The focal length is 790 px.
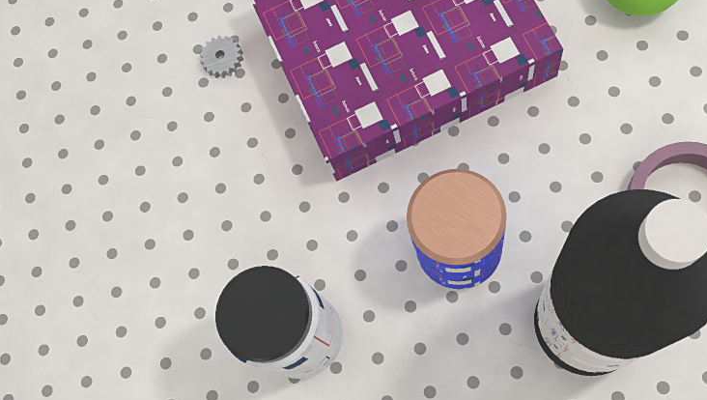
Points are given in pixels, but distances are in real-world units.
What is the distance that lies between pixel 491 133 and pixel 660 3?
18.0 cm

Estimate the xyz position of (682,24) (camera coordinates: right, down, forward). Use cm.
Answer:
(29.8, -15.9, 71.6)

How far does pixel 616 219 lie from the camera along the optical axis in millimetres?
409

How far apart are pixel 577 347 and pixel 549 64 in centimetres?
27.2

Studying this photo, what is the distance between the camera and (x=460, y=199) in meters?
0.59

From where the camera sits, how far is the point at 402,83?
2.230ft

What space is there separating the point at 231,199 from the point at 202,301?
9.7cm

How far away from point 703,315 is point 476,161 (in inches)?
12.54

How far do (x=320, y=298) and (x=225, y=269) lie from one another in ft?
0.47

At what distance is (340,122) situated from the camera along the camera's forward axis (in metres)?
0.68

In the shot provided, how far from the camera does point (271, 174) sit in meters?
0.73

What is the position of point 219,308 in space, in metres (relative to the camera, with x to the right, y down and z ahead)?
(-0.095, 0.077, 0.563)

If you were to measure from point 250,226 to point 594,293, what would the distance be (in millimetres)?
378

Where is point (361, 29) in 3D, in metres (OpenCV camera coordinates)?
(0.007, -0.150, 0.700)

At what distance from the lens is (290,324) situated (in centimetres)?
55.2

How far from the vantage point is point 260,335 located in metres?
0.55

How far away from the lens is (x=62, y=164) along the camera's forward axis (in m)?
0.77

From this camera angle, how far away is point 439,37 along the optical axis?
68.7 centimetres
